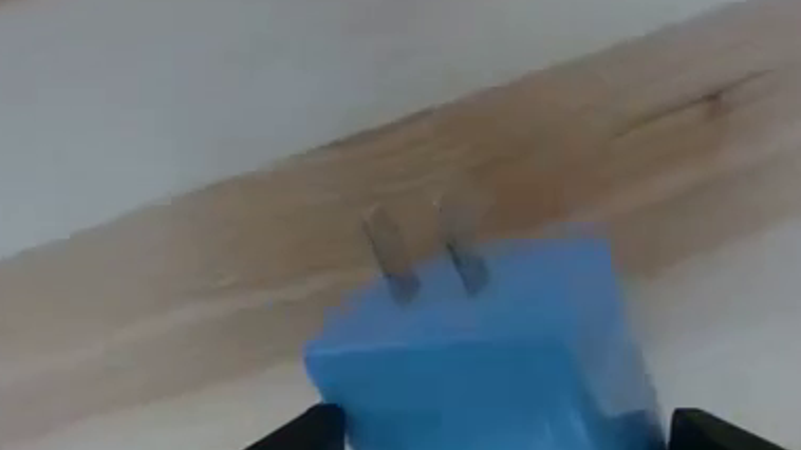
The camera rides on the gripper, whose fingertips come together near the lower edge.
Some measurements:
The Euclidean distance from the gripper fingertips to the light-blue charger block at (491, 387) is 0.016 m.
